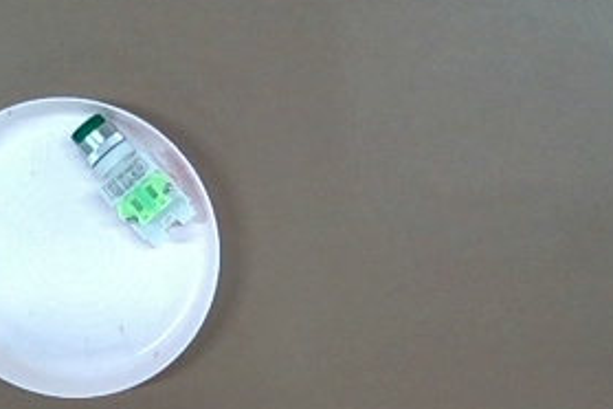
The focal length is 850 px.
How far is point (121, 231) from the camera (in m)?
0.536
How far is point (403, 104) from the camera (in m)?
0.521
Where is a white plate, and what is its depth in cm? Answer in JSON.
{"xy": [42, 284], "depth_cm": 54.2}
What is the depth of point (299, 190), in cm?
53.1
